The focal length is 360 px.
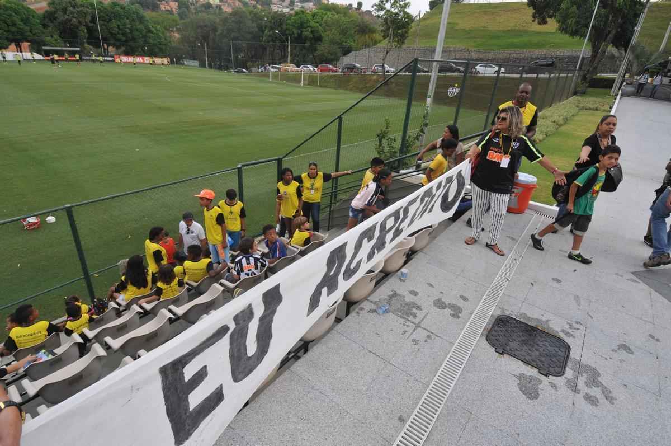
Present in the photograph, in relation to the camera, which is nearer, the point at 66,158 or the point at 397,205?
the point at 397,205

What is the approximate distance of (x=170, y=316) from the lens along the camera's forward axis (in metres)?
3.31

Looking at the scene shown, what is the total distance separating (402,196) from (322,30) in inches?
3165

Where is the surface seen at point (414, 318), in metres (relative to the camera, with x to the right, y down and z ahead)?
(0.82, 0.98, 3.76)

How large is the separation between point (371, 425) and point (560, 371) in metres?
1.79

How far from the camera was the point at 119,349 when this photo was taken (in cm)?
311

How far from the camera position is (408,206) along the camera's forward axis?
421cm

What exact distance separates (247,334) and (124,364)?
1.06m

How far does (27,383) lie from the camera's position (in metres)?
2.60

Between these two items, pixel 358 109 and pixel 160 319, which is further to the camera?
pixel 358 109

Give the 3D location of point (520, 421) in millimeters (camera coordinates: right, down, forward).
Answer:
(1389, 1487, 2719)

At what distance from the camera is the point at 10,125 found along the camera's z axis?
15484 millimetres

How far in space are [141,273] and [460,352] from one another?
12.4 ft

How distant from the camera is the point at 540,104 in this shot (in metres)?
16.4

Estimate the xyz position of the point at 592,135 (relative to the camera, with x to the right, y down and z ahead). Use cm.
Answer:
(365, -124, 516)

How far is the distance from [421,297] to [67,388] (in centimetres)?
329

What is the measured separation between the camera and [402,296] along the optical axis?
4066mm

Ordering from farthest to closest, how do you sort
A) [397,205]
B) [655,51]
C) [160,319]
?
[655,51] → [397,205] → [160,319]

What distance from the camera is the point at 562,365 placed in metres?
3.25

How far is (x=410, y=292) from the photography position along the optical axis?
13.6ft

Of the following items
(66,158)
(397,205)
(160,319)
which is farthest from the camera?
(66,158)

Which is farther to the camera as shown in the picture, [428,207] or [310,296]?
[428,207]

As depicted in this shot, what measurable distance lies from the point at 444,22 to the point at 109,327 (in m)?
10.2
